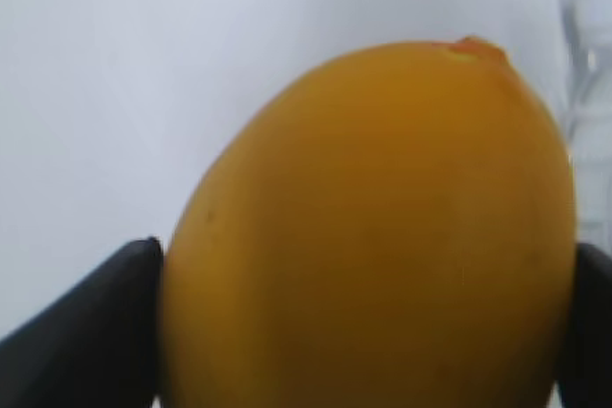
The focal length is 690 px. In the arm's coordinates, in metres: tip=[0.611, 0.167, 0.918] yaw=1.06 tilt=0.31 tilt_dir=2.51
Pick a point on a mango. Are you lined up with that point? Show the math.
Mango: at (370, 259)
Where the gripper would land: (355, 289)
Offset right in the image ≈ 0.000 m
Offset up in the image ≈ 0.015 m
Image right, in the arm's axes = (cos(yaw), sin(yaw)) = (cos(1.06), sin(1.06)) = (0.489, 0.872)
Image up, in the arm's axes = (-sin(yaw), cos(yaw)) = (-0.872, 0.489)
Move = offset right · image right + offset up · image up = 0.000 · (0.489, 0.872) + 0.015 · (-0.872, 0.489) = (-0.013, 0.007) m
New position = tip + move = (0.611, 0.167) + (-0.013, 0.007) = (0.598, 0.174) m
Distance to move = √((-0.013)² + 0.007²) = 0.015 m
Lined up (within 0.02 m)? 0.015 < 0.02, so yes
